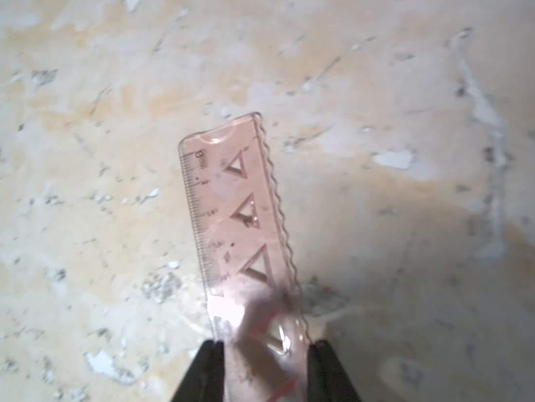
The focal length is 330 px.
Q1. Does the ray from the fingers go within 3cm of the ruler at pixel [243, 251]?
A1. Yes.

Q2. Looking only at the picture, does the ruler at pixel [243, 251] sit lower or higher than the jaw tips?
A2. Higher.

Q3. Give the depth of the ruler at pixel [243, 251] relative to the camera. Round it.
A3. 11cm.

